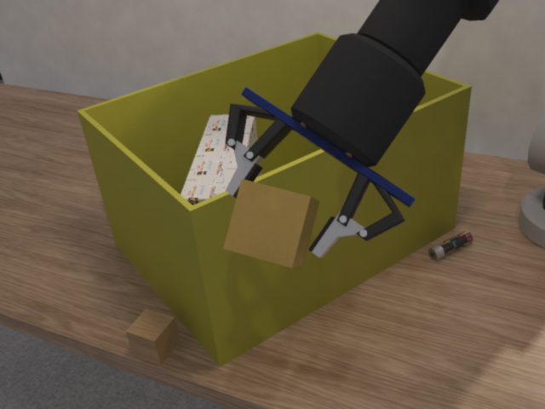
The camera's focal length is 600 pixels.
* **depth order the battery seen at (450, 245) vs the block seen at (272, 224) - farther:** the battery
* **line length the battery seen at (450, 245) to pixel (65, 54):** 104.6 centimeters
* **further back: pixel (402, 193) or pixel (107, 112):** pixel (107, 112)
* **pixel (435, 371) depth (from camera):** 65.9 centimeters
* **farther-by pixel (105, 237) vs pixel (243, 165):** 52.8 centimeters
